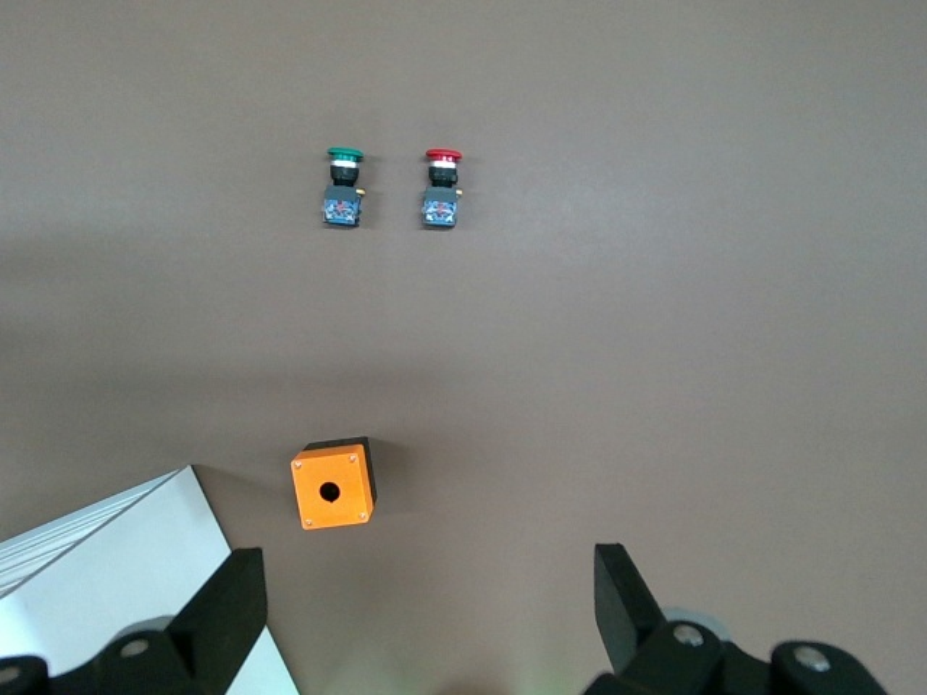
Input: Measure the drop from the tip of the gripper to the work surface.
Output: About 18.7 inches
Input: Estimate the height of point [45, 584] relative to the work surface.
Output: About 10.0 inches
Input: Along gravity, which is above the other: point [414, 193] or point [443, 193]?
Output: Point [443, 193]
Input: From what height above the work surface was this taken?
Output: About 24.8 inches
